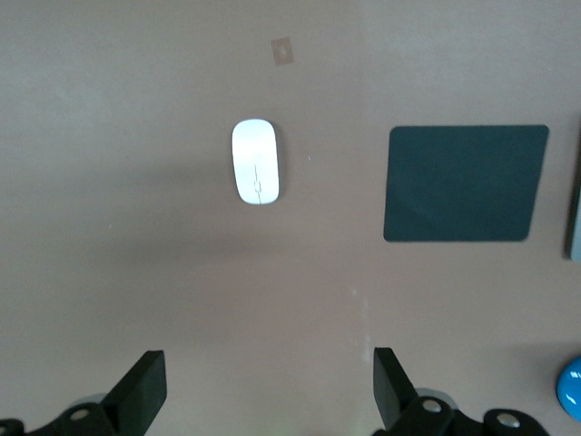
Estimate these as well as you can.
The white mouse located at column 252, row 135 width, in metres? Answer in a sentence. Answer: The white mouse located at column 252, row 135 has a width of 0.06 metres.
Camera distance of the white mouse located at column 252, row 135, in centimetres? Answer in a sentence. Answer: The white mouse located at column 252, row 135 sits 46 centimetres from the camera.
